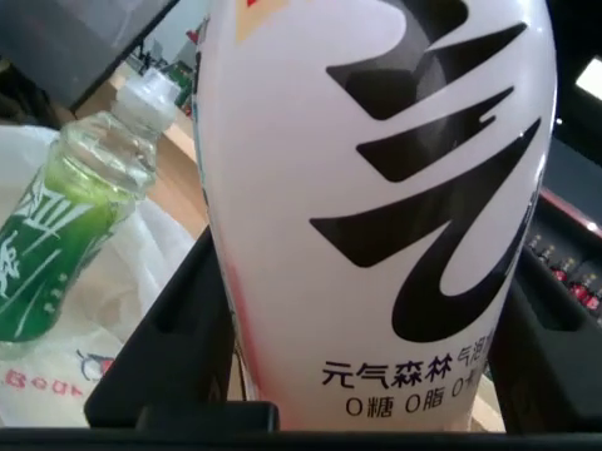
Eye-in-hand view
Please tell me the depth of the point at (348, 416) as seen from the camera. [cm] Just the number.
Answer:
7.8
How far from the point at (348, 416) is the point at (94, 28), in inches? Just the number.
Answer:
25.7
